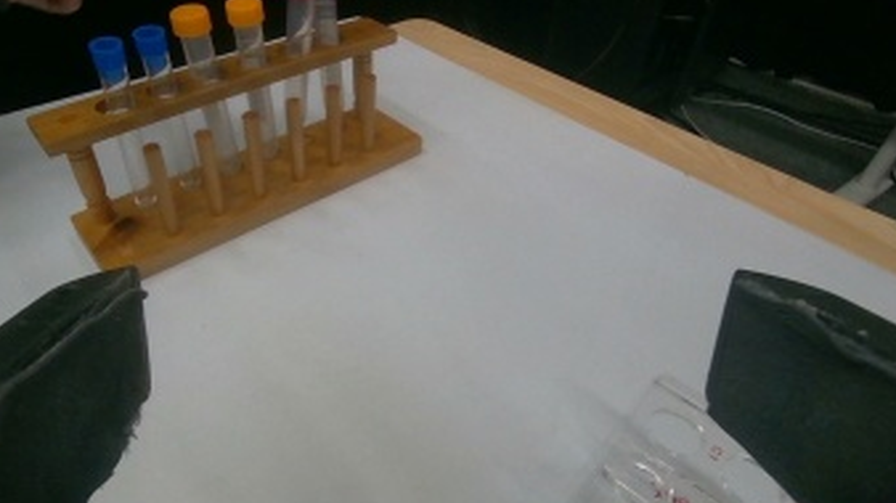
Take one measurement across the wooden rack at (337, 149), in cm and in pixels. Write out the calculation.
Real size ≈ 19.4 cm
Edge pixels: (86, 196), (375, 107)
Apparent size = √((375 - 86)² + (196 - 107)²) = 302 px
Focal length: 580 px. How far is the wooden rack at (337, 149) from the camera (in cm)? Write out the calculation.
Depth = focal length · real size / apparent size = 580 · 19.4 / 302 = 37.3 cm
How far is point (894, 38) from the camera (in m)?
1.643
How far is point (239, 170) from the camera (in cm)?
39.5
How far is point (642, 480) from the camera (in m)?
0.247
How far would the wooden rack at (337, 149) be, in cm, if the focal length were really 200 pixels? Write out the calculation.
Depth = focal length · real size / apparent size = 200 · 19.4 / 302 = 12.8 cm
